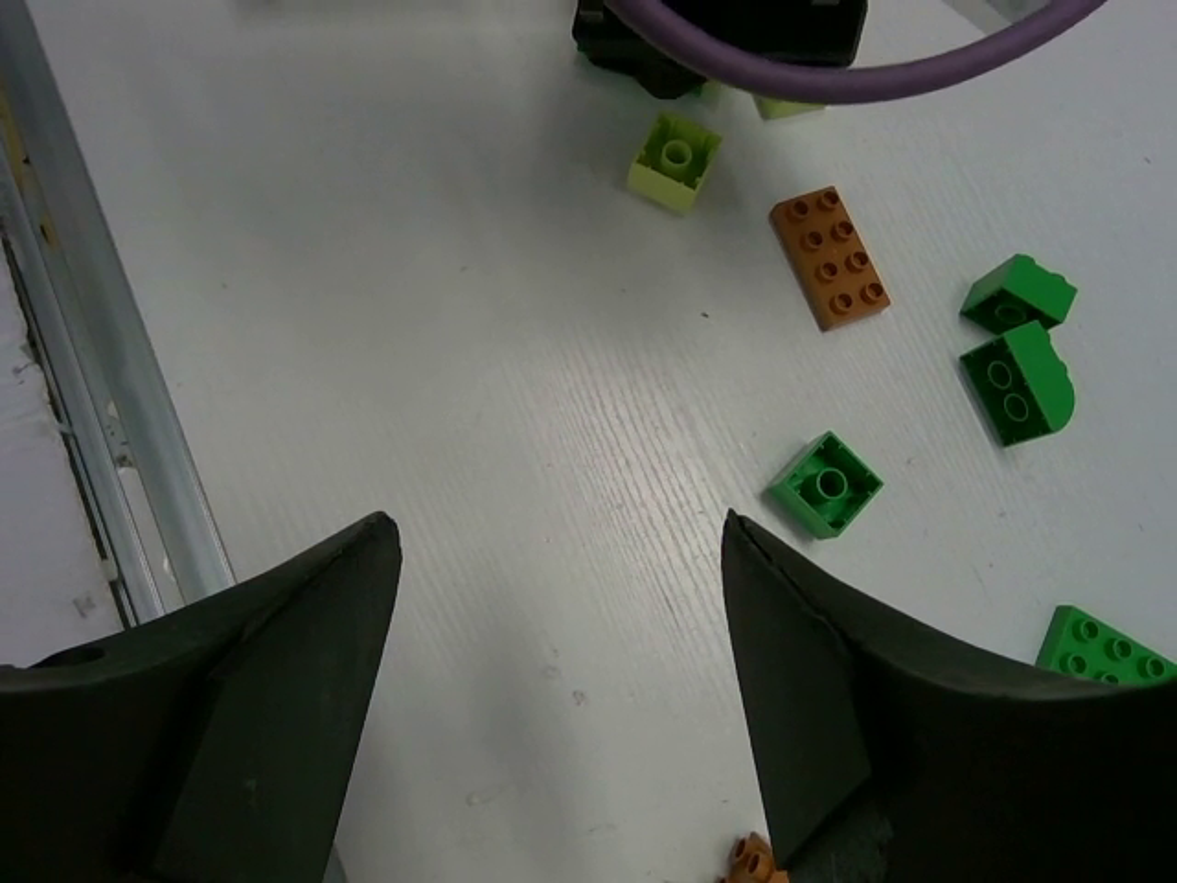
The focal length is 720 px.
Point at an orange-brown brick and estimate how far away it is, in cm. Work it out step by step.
Location: (832, 258)
Edge pixels: (797, 197), (858, 319)
Apparent span = √((858 − 797)² + (319 − 197)²) = 136 px
Real span ≈ 6.3 cm
Depth = focal length × real span ÷ apparent span = 720 × 6.3 ÷ 136 = 33.4 cm
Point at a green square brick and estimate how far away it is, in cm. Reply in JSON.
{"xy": [826, 482], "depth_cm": 30.5}
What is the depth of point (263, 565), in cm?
28.6
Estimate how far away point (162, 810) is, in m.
0.069
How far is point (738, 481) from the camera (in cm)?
31.4
